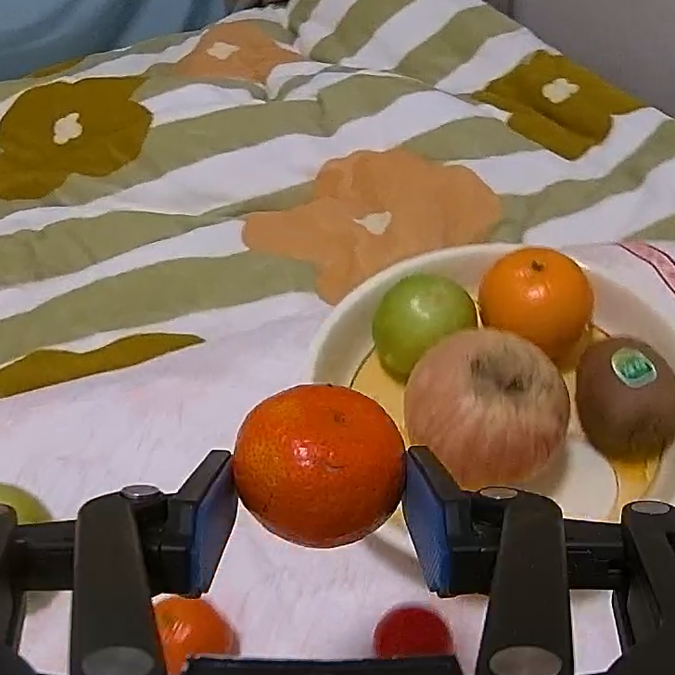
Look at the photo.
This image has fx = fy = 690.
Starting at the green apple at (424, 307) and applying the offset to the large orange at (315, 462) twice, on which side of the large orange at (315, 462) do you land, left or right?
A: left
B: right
A
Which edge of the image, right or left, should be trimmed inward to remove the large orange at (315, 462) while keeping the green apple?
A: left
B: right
A
